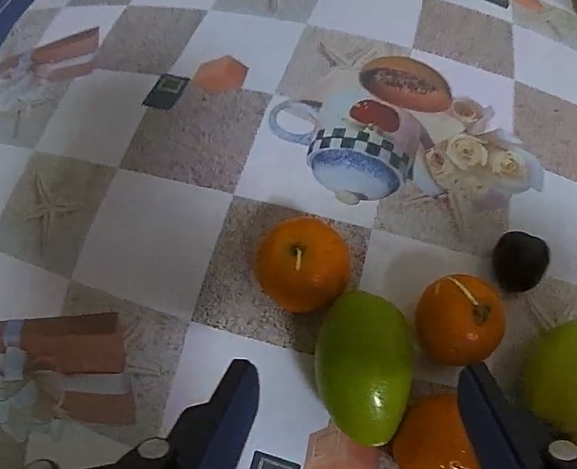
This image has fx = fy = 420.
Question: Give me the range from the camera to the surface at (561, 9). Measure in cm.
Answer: 25.1 cm

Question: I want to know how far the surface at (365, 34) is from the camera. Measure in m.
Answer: 0.230 m

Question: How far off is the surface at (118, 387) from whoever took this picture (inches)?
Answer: 6.3 in

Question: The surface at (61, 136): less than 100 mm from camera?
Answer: no

